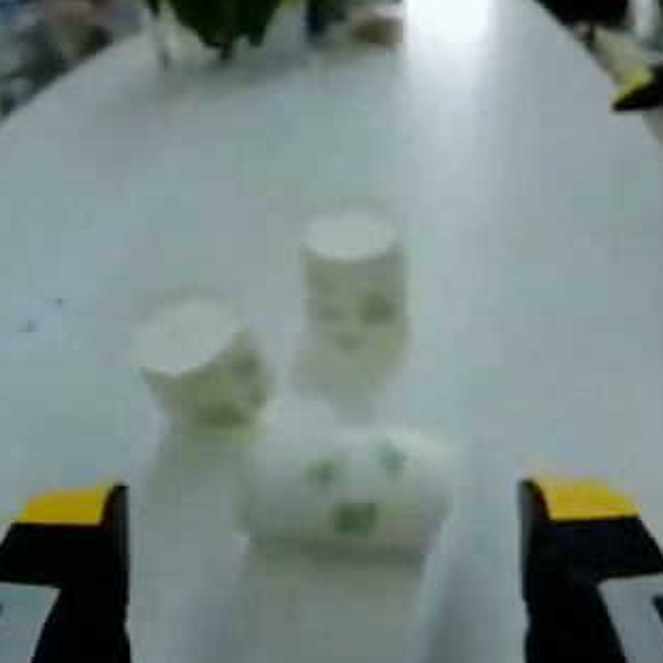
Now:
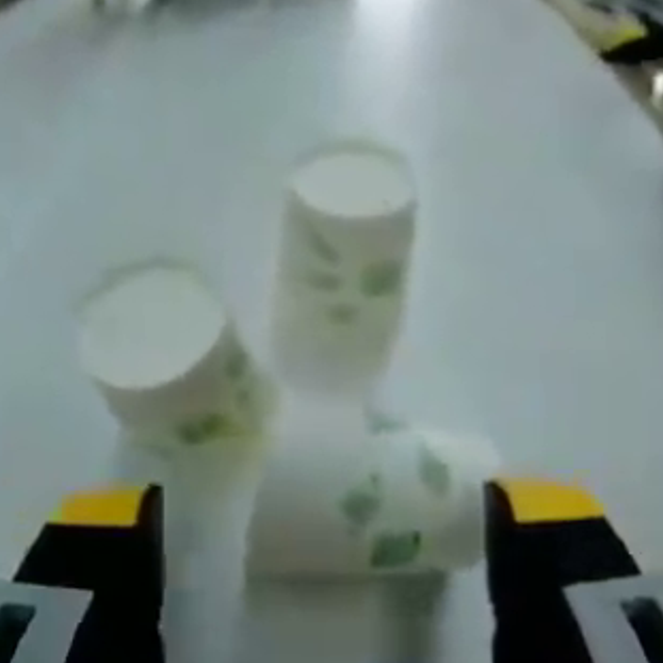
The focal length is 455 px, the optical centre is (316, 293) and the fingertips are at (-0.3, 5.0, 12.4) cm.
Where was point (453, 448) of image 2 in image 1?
[418, 445]
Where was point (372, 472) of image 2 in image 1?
[339, 456]
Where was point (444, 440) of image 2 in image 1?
[413, 438]
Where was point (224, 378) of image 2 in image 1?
[231, 378]
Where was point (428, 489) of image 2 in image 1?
[385, 475]
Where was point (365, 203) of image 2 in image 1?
[357, 249]
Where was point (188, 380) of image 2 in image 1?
[195, 378]
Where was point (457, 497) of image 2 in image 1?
[410, 484]
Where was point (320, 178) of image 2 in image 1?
[329, 226]
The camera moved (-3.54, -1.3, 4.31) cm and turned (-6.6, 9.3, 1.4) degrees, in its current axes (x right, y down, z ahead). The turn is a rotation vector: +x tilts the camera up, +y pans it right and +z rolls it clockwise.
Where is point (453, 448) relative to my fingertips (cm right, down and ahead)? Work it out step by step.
Same point in image 1: (418, 445)
Lens distortion: significant, but it mostly cancels in the depth
With the camera's turn undone = (418, 445) rotated by (6.6, -9.3, -1.4) degrees = (343, 384)
Disparity in x = 343 - 453 = -110 px
Pixels from centre = 343 - 316 = 27 px
Depth = (focal length * move right - pixels from centre * move ahead) / disparity = (455 * (-3.54) - 27 * 4.31) / (-110) = (-1610.7 - 116.37) / (-110) = -1727.07 / (-110) = 15.7 cm
Right of the camera ~ 5.1 cm
Down from the camera ~ 5.8 cm
Offset = (right, down, depth) - fingertips = (5.1, 5.8, 15.7) - (-0.3, 5.0, 12.4) = (5.4, 0.8, 3.3) cm
Would the fingertips close on that exact spot? no
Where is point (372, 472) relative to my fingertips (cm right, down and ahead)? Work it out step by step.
Same point in image 1: (339, 456)
Lens distortion: small
With the camera's turn undone = (339, 456) rotated by (6.6, -9.3, -1.4) degrees = (269, 400)
Disparity in x = 269 - 372 = -103 px
Pixels from centre = 269 - 316 = -47 px
Depth = (focal length * move right - pixels from centre * move ahead) / disparity = (455 * (-3.54) - (-47) * 4.31) / (-103) = (-1610.7 - (-202.57)) / (-103) = -1408.13 / (-103) = 13.7 cm
Right of the camera ~ 1.8 cm
Down from the camera ~ 5.7 cm
Offset = (right, down, depth) - fingertips = (1.8, 5.7, 13.7) - (-0.3, 5.0, 12.4) = (2.1, 0.7, 1.3) cm
Would the fingertips close on that exact spot? maybe
